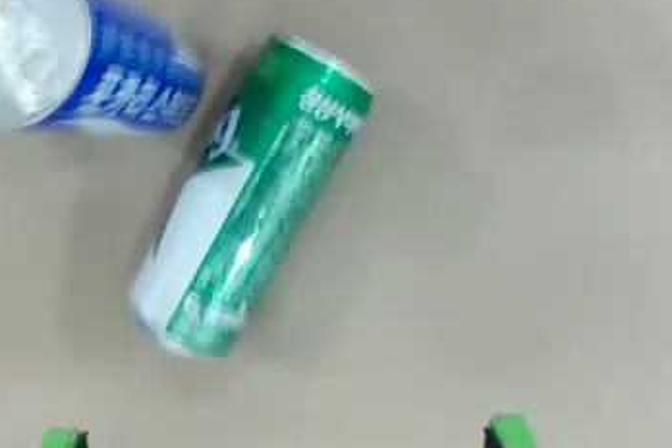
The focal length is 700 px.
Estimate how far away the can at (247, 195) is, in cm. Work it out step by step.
Physical size ≈ 13.3 cm
Edge pixels: (162, 345), (329, 55)
Size in pixels = √((329 - 162)² + (345 - 55)²) = 335 px
Depth = focal length × physical size / size in pixels = 700 × 13.3 / 335 = 27.8 cm
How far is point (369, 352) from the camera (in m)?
0.322
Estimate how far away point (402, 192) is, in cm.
31.2
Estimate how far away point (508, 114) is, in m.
0.301
